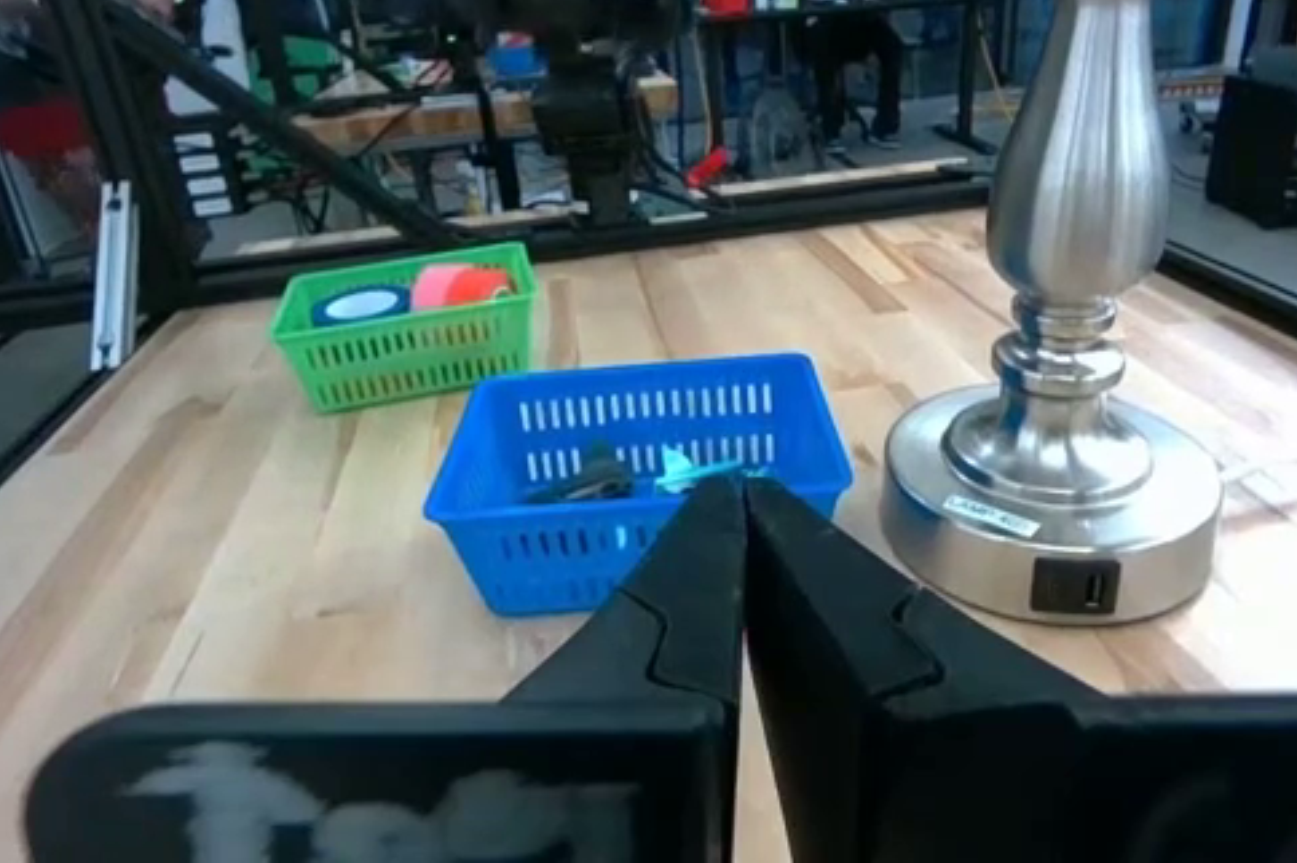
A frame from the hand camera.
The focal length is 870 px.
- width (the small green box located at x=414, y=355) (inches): 6
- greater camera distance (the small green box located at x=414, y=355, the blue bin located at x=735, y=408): small green box
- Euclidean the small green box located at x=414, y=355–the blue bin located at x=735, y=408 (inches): 9
